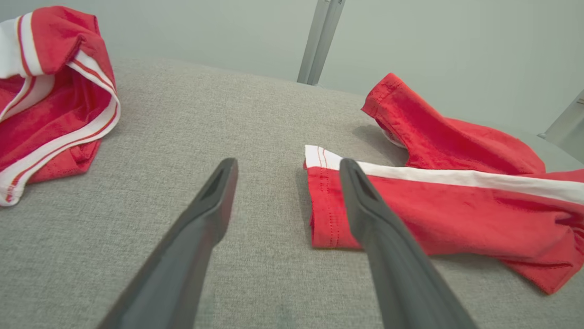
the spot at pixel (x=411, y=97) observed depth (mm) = 271
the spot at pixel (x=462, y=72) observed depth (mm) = 806
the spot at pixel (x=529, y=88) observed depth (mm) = 881
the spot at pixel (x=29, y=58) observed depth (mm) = 175
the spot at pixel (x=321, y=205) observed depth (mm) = 193
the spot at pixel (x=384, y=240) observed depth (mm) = 74
